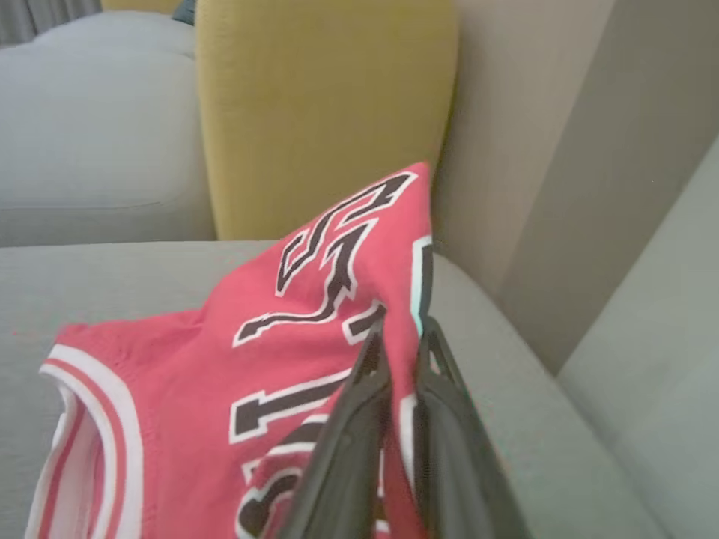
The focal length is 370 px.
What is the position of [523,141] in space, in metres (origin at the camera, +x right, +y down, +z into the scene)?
(0.172, -0.134, 0.379)

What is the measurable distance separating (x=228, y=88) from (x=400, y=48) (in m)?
0.19

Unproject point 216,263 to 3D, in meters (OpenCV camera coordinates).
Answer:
(-0.135, -0.005, 0.368)

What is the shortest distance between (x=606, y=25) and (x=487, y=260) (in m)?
0.25

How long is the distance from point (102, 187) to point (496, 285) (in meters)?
0.53

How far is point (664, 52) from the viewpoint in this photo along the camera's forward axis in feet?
1.00

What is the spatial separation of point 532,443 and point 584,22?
13.54 inches

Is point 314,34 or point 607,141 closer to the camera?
point 607,141

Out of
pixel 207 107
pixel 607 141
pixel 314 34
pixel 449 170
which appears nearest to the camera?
pixel 607 141

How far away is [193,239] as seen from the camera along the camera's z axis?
1.880 ft

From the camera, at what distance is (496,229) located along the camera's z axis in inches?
17.09

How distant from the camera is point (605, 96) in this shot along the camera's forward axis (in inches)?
12.54

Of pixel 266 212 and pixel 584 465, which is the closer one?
pixel 584 465

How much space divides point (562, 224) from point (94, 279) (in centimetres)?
45.6

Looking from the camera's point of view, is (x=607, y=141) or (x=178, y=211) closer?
(x=607, y=141)

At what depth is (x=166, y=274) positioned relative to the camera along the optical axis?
34.5 cm

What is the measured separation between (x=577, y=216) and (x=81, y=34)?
5.219 feet

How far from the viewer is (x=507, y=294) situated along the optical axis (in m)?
0.44

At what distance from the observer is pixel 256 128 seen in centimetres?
44.4

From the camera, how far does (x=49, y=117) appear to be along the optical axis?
2.127ft

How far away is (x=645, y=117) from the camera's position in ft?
1.11

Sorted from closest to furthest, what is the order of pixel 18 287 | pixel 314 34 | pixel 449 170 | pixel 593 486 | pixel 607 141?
1. pixel 593 486
2. pixel 18 287
3. pixel 607 141
4. pixel 314 34
5. pixel 449 170

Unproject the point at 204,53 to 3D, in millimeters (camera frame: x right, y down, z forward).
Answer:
(-164, -231, 428)
